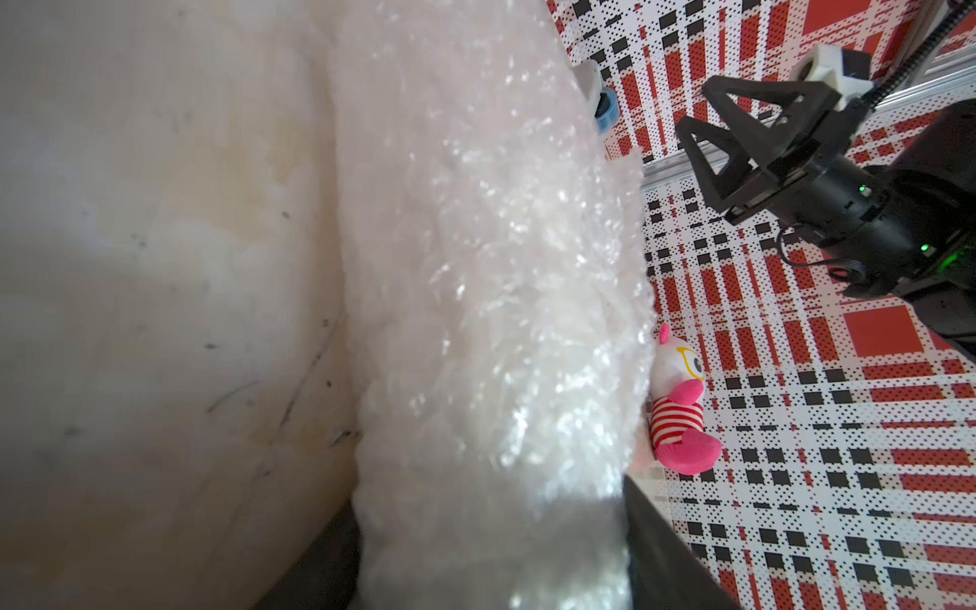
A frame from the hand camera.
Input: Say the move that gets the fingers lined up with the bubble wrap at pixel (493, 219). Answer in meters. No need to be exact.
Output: It needs 0.00 m right and 0.07 m up.
